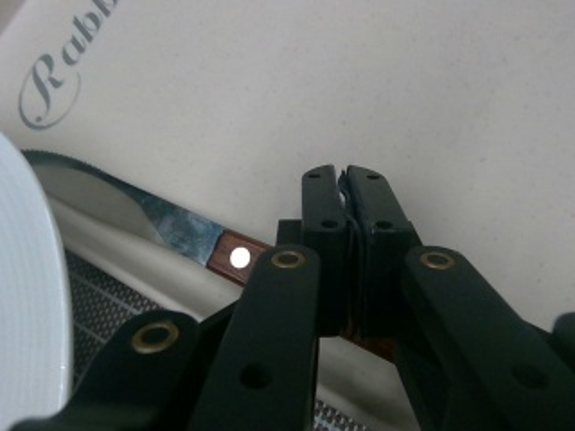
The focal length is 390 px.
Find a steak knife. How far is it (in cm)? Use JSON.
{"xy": [90, 191], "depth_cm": 13.3}
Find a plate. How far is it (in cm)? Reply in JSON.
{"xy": [0, 281], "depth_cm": 10.2}
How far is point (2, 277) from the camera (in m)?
0.101
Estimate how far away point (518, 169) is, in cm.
10.7
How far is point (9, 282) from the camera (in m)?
0.100
